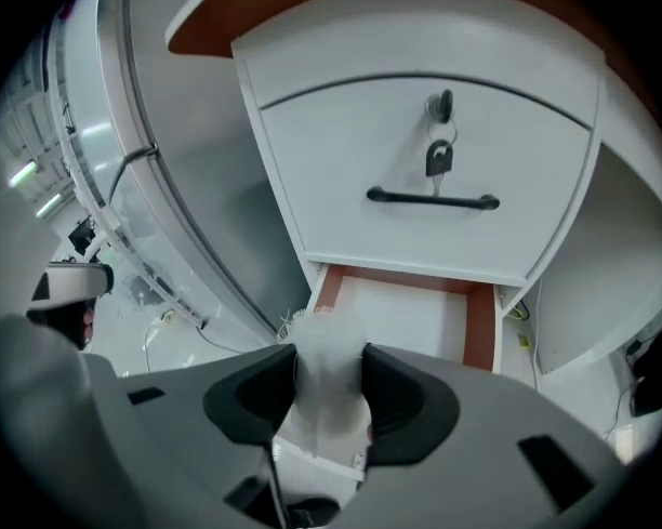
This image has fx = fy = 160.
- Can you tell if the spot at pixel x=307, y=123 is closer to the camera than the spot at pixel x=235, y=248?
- Yes.
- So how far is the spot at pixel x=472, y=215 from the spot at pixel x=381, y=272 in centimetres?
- ~21.0 cm.
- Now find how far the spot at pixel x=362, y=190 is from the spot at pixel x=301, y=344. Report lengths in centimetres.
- ~13.5 cm.
